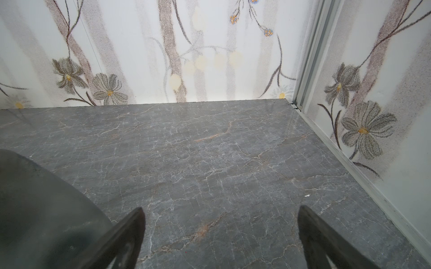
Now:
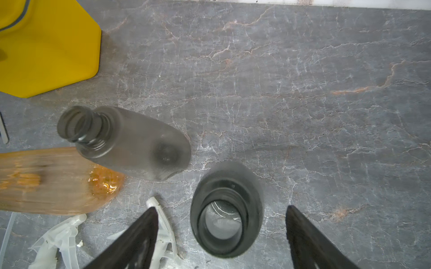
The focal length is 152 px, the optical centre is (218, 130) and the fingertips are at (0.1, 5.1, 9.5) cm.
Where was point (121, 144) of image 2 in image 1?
out of view
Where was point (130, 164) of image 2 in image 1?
out of view
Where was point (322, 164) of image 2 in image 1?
[186, 190]
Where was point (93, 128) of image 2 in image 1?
out of view
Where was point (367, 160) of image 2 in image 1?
[221, 177]
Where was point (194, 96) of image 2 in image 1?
[66, 165]
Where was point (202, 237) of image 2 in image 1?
out of view
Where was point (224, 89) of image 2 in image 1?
[103, 154]
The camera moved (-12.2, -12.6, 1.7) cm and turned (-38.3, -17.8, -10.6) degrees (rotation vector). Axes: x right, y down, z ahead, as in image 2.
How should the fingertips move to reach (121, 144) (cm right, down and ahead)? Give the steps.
In image 1: out of view, so can't triangulate
Estimated depth ≈ 13.2 cm
Right of the camera = (x − centre x) × depth / focal length = (121 − 218) × 13.2 / 152 = -8.4 cm
Down from the camera = (y − centre y) × depth / focal length = (144 − 130) × 13.2 / 152 = 1.2 cm
Offset = (right, down, depth) − fingertips = (-8.4, 1.2, 13.2) − (0.1, 5.1, 9.5) = (-8.5, -3.9, 3.7) cm
If I closed now, would that point be between the fingertips? no
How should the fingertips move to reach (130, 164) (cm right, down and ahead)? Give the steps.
In image 1: out of view, so can't triangulate
Estimated depth ≈ 14.8 cm
Right of the camera ≈ -8.6 cm
Down from the camera ≈ 3.1 cm
Offset = (right, down, depth) − fingertips = (-8.6, 3.1, 14.8) − (0.1, 5.1, 9.5) = (-8.7, -2.0, 5.3) cm
If I closed now, would that point be between the fingertips? no
